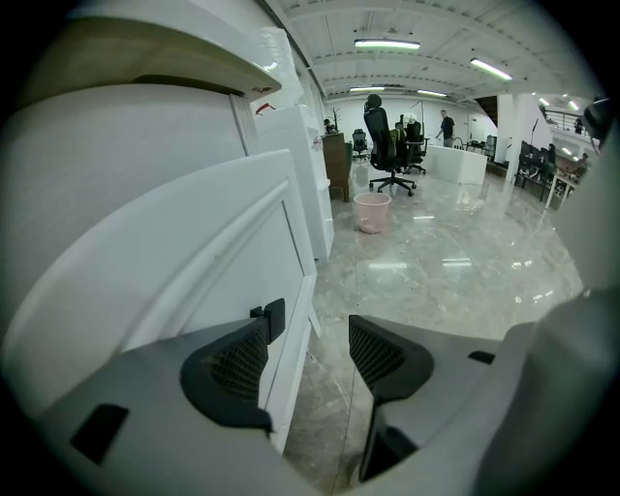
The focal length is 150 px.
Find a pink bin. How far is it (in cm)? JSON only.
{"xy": [371, 205], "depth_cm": 92.8}
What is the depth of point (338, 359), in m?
0.482
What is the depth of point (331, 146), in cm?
130.0
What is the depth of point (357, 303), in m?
0.664
